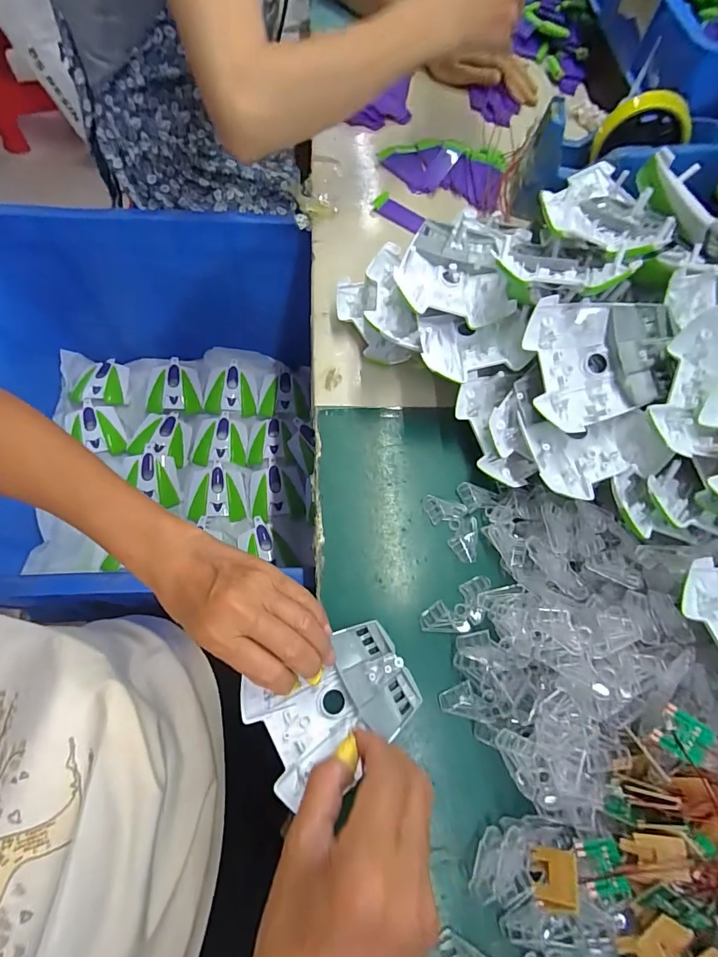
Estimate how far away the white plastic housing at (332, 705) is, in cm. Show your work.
Edges: (245, 725), (395, 647)
Actual size ≈ 11.8 cm
Apparent size = √((395 - 245)² + (725 - 647)²) = 169 px
Focal length ≈ 430 px
Distance = focal length × actual size / apparent size = 430 × 11.8 / 169 = 30.0 cm
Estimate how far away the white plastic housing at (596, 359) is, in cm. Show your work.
Edges: (523, 346), (667, 346)
Actual size ≈ 11.2 cm
Apparent size = 667 - 523 = 144 px
Distance = focal length × actual size / apparent size = 430 × 11.2 / 144 = 33.4 cm
